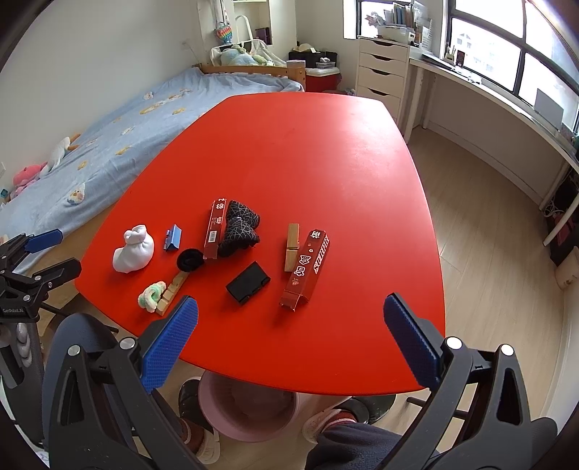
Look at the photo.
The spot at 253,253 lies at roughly 24.7 centimeters from the camera.
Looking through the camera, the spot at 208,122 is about 50.7 centimeters away.
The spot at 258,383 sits 16.2 centimeters from the camera.
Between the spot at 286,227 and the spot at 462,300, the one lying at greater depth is the spot at 462,300.
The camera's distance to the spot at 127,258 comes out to 22.4 centimeters.
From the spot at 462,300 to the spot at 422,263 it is 69.4 centimeters.
